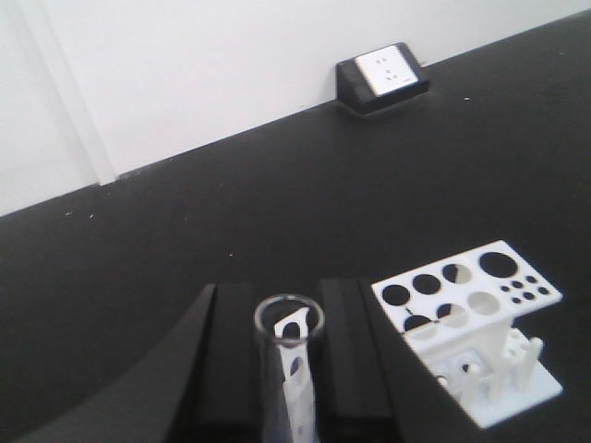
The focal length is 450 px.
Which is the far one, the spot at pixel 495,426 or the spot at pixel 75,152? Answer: spot at pixel 75,152
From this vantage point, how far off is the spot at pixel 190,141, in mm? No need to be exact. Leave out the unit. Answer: 774
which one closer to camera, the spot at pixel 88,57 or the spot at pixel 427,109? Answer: spot at pixel 88,57
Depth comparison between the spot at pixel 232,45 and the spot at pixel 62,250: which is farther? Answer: spot at pixel 232,45
